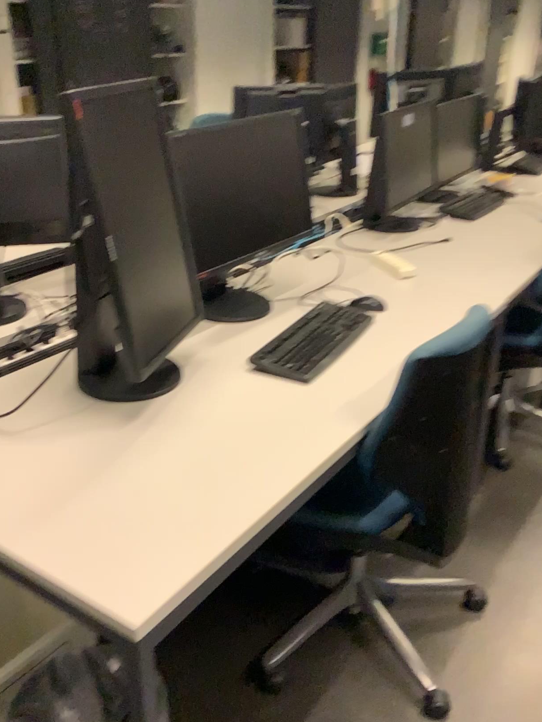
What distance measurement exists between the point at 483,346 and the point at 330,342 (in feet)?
1.46

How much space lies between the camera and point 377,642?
1846 mm

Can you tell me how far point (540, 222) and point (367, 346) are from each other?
5.55 feet

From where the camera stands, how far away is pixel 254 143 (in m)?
1.96

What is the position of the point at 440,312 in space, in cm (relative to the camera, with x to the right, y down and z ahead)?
(51, -14, 211)

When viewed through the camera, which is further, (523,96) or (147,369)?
(523,96)

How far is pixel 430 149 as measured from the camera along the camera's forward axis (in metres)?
3.26

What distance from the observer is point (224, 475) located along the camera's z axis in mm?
1304

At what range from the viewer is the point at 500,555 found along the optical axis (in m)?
2.22

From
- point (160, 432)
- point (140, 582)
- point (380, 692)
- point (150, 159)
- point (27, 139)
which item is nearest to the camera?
point (140, 582)

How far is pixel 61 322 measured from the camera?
1996mm

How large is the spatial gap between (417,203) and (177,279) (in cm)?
192

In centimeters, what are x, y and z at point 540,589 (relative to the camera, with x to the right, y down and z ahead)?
(80, 67, 210)

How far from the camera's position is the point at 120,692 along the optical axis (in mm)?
1383

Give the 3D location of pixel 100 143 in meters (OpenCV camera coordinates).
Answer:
(-0.32, -0.41, 1.34)

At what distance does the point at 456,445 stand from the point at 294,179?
0.94 m

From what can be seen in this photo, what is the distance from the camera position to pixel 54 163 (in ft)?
6.46

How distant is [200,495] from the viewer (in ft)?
4.08

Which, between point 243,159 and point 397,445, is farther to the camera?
point 243,159

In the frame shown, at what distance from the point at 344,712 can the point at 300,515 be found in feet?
1.58

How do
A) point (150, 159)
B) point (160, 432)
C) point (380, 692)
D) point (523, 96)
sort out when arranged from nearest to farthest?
point (160, 432)
point (150, 159)
point (380, 692)
point (523, 96)

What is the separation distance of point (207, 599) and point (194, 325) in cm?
76

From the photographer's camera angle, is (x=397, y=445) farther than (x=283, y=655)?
No
